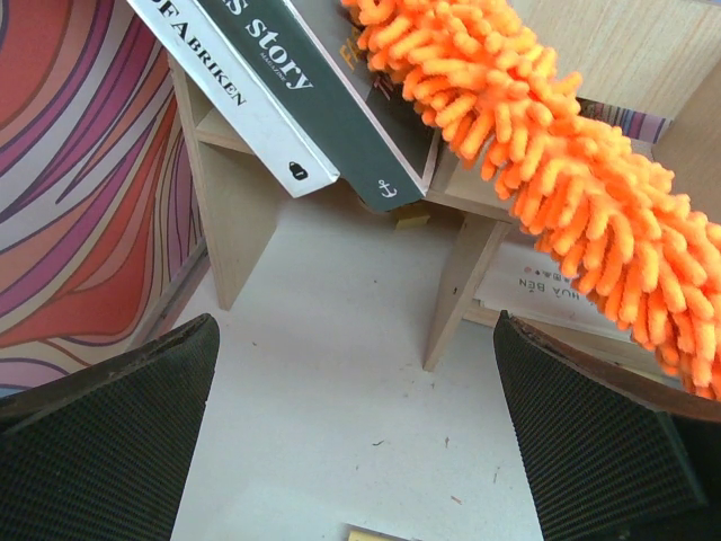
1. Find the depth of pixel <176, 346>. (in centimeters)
11.5
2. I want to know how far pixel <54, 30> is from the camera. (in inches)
12.8
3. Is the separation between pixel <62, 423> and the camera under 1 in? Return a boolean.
false
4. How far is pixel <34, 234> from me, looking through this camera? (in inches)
14.2
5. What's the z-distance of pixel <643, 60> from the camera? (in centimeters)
34.1
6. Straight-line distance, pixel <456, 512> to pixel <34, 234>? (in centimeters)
44.4
